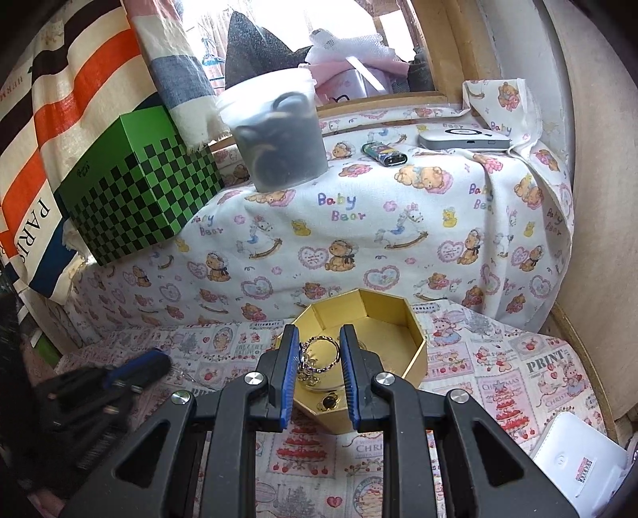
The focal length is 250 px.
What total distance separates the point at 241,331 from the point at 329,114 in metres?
0.302

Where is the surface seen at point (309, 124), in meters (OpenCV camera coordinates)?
(-0.009, -0.127, 0.189)

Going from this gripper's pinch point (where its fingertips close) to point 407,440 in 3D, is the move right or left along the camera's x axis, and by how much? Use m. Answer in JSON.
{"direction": "right", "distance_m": 0.022}

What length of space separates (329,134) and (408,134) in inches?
3.74

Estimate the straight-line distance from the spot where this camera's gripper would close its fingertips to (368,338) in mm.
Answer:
111

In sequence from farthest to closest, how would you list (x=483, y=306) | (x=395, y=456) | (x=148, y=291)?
(x=148, y=291), (x=483, y=306), (x=395, y=456)

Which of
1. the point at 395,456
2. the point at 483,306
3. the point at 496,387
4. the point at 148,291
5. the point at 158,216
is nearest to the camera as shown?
the point at 395,456

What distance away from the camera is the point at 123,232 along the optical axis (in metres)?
0.202

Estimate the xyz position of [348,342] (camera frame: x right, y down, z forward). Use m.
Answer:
(0.013, 0.033, 0.106)

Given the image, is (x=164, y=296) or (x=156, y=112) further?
(x=164, y=296)

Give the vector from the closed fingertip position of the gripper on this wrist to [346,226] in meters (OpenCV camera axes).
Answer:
(0.022, -0.072, 0.074)

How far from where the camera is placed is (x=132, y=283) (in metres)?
0.277

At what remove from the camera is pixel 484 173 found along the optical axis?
16.4 cm

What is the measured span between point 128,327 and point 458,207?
21.08 inches

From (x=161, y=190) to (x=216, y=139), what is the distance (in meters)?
0.082

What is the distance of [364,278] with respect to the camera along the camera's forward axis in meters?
0.245

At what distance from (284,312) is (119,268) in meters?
0.249

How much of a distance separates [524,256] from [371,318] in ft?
0.636

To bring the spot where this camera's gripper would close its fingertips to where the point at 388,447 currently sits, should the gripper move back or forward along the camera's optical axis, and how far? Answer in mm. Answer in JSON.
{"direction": "back", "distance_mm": 76}

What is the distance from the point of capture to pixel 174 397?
0.063m

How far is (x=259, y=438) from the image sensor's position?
6.59 inches

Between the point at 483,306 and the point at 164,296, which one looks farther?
the point at 164,296

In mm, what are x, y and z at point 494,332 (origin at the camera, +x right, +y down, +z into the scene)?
(185, 67, 204)

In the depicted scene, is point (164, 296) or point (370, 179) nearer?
point (370, 179)

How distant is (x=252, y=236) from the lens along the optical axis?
0.736ft

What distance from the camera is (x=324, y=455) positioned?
0.481 ft

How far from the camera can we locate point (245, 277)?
0.835ft
